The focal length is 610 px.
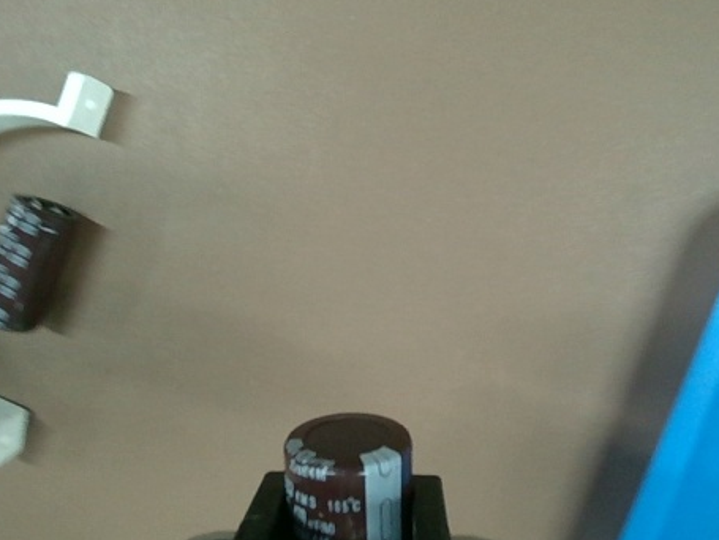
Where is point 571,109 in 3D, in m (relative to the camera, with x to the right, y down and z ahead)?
(0.097, -0.073, 0.279)

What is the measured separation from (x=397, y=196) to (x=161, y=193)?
0.116 meters

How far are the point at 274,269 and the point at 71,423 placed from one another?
0.453 ft

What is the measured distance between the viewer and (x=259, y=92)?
0.297 meters

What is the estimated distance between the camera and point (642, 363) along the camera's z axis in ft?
0.933

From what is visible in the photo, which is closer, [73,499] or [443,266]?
[443,266]

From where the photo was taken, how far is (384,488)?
0.422 ft

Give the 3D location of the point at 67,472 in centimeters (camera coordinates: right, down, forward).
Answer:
(-15.6, 10.8, 32.7)

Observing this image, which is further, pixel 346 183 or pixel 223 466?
pixel 223 466

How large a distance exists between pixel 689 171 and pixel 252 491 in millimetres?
265

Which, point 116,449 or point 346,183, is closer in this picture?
point 346,183

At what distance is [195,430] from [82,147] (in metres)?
0.152

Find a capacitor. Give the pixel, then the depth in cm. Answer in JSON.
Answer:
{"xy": [345, 528], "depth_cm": 12.8}

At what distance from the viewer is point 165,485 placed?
0.321 metres

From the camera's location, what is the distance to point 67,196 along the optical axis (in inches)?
12.34

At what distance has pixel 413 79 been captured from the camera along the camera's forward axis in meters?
0.287

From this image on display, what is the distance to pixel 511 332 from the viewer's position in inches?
11.46

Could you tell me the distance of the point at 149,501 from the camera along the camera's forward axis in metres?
0.323
